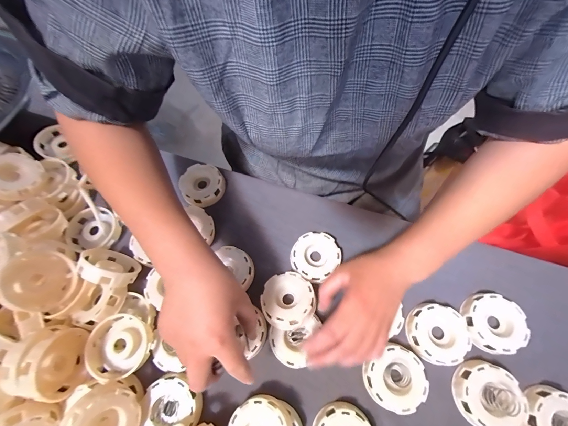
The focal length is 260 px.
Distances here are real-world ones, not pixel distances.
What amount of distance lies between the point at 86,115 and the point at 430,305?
1.382ft

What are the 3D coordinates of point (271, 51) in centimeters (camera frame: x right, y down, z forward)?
(-0.9, -11.8, 18.8)

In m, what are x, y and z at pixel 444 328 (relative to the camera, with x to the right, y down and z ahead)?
(0.193, 0.140, 0.313)

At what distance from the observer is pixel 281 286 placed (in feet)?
1.077

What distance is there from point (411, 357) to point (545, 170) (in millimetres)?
236

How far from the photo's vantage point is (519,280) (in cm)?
34.6

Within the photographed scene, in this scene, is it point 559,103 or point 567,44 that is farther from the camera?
point 559,103

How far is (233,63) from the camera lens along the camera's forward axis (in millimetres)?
210

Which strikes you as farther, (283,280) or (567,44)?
(283,280)

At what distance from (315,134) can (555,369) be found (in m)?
0.391

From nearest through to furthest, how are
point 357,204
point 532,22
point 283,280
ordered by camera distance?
point 532,22 < point 283,280 < point 357,204

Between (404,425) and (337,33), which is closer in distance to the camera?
(337,33)

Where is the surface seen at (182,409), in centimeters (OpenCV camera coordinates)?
(-11.3, 21.9, 28.9)

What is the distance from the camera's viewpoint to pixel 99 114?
239 millimetres

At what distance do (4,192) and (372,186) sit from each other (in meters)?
0.530

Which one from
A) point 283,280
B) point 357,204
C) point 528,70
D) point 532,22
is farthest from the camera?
point 357,204

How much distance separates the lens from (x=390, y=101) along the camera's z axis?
22.6 cm

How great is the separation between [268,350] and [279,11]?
0.337 metres

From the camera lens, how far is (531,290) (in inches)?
13.49

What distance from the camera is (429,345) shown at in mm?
300

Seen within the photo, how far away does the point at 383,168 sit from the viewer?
17.19 inches

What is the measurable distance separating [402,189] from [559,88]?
0.278 meters

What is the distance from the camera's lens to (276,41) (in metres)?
0.184
